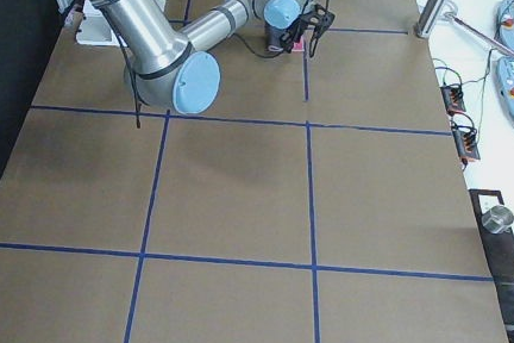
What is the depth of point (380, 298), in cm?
96.6
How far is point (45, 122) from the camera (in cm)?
123.2
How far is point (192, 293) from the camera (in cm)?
97.0
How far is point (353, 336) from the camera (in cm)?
92.3
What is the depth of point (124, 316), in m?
0.94
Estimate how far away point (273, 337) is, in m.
0.92
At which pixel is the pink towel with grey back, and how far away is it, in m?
(300, 45), 1.397 m
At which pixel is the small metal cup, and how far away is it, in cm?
(499, 219), 107.9 cm
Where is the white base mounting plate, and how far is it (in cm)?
(91, 29), 142.4 cm
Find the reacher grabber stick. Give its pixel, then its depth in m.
(450, 10), 1.649 m
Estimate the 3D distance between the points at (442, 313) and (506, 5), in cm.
125.2
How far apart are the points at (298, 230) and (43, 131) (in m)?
0.74
